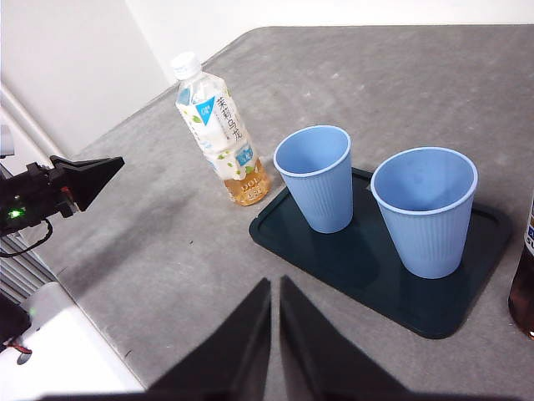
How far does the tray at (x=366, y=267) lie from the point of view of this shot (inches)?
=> 15.2 inches
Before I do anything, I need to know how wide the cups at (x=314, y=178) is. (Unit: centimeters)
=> 7.0 centimeters
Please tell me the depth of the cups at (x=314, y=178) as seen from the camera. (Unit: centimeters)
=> 36.3 centimeters
